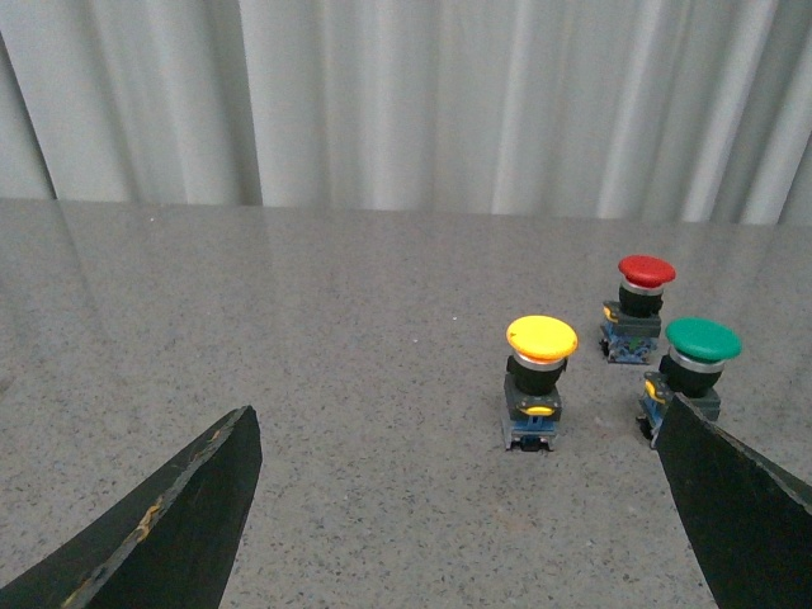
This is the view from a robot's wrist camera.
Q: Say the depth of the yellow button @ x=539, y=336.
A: 27.7 centimeters
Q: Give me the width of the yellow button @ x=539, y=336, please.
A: 3.8 centimeters
